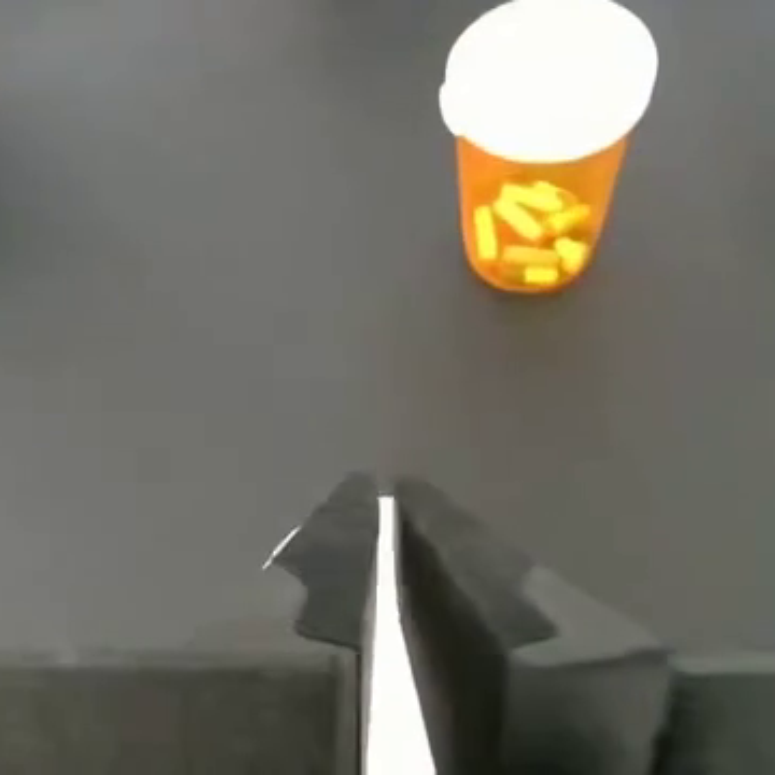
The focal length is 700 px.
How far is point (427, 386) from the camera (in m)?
0.20
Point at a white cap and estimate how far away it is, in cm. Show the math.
Pixel: (545, 95)
Edge pixels: (444, 81), (653, 81)
Size in the image = 653 - 444 = 209 px
Real size: about 4.6 cm
Depth = focal length * real size / size in the image = 700 * 4.6 / 209 = 15.4 cm
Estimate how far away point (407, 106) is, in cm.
24.7
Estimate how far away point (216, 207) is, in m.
0.24
